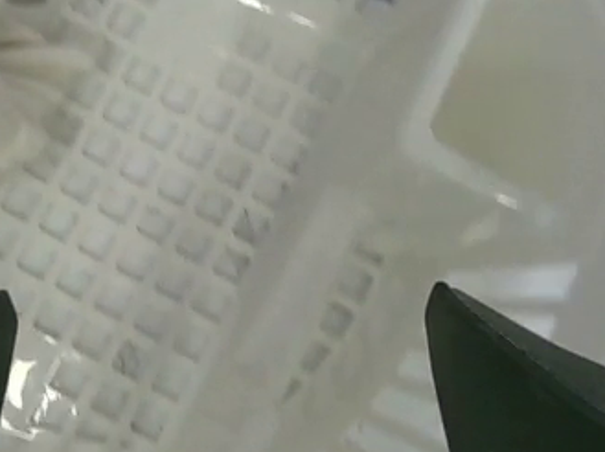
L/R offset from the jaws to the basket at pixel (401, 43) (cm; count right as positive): 8.6
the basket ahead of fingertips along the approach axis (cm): 20.1
